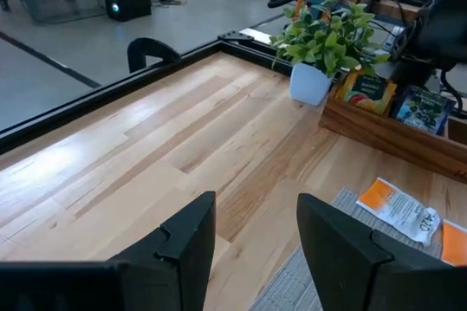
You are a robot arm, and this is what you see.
**As a diptych made by cutting this image in two, which panel omits the packets at (x=422, y=107), left or right?**
left

**If the frame stays fixed, which way must the picture move to put the white-and-orange paper tea sachets at (x=398, y=208) in the centre, right or left?**
left

**Going by the picture, should the packets at (x=422, y=107) be shifted left or right to make it more off-centre?**
right

